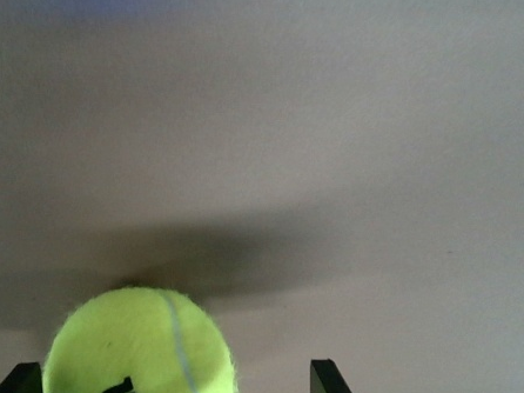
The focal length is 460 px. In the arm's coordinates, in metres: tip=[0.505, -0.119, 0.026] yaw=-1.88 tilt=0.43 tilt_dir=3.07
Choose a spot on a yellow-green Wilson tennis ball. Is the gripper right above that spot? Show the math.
Yellow-green Wilson tennis ball: at (140, 385)
Going straight down, the gripper lands at: (177, 370)
Offset right in the picture ≈ -0.012 m
Offset up in the picture ≈ 0.019 m, ignoring height (the point only appears below the landing spot because of the viewpoint)
Picture right, in the arm's axes = (cos(yaw), sin(yaw)) = (cos(-1.88), sin(-1.88)) = (-0.304, -0.953)
Picture up, in the arm's axes = (-sin(yaw), cos(yaw)) = (0.953, -0.304)
Move = offset right × picture right + offset up × picture up = -0.012 × (-0.304, -0.953) + 0.019 × (0.953, -0.304) = (0.022, 0.006) m
Target = tip + move = (0.505, -0.119) + (0.022, 0.006) = (0.527, -0.113) m
Distance to move = √(0.022² + 0.006²) = 0.023 m
Lined up (within 0.02 m)? 0.023 ≥ 0.02, so no
